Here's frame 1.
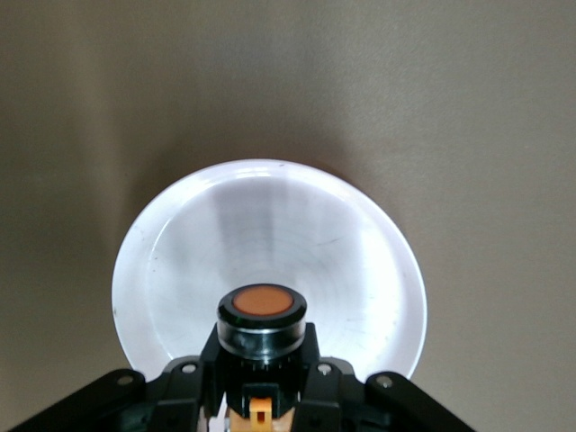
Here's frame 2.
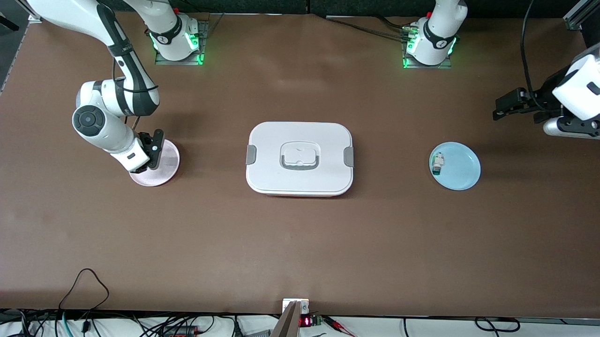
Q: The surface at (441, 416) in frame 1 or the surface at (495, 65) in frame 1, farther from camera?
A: the surface at (495, 65) in frame 1
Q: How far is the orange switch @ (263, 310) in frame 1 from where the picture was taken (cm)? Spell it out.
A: thirteen centimetres
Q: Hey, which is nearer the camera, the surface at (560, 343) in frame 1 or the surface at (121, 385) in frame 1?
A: the surface at (121, 385) in frame 1
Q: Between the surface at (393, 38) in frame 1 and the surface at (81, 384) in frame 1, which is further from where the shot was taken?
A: the surface at (81, 384) in frame 1
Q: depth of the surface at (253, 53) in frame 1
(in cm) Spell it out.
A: nineteen centimetres
